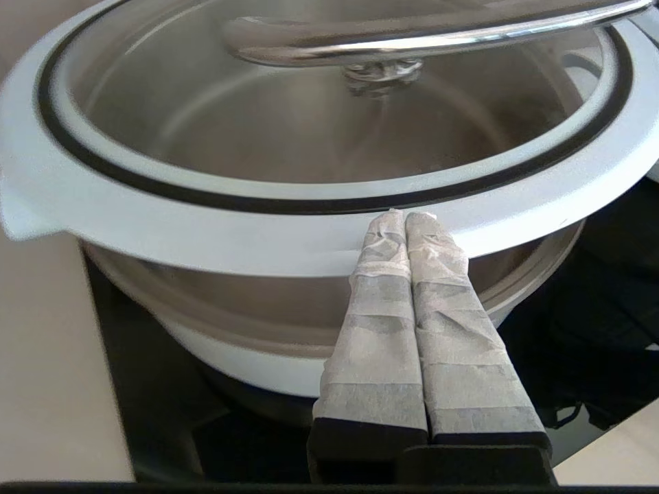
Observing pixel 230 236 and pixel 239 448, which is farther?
pixel 239 448

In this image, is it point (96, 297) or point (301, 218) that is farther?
point (96, 297)

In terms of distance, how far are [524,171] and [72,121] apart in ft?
0.602

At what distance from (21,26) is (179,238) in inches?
14.51

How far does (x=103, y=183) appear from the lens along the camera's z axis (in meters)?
0.169

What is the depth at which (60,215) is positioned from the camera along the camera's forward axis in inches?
6.41

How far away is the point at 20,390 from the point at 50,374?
1.8 cm

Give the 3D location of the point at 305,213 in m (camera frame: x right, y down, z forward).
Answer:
(-0.008, -0.011, 0.154)

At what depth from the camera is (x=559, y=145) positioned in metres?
0.166

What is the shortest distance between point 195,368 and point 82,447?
0.255ft

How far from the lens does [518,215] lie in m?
0.144

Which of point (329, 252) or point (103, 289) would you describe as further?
point (103, 289)

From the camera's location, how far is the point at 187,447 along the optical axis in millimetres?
284

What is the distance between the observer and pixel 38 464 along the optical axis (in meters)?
0.280

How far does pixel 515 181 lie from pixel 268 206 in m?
0.088

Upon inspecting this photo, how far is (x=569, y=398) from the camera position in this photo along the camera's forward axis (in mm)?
295

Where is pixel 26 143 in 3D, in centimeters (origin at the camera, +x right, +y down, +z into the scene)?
(-12.0, -4.1, 18.7)

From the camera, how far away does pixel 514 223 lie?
5.65 inches

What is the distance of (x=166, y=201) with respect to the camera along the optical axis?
0.529 ft

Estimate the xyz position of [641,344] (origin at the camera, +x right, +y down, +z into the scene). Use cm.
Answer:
(23.5, 7.3, 31.4)

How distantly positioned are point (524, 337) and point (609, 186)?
0.630 feet
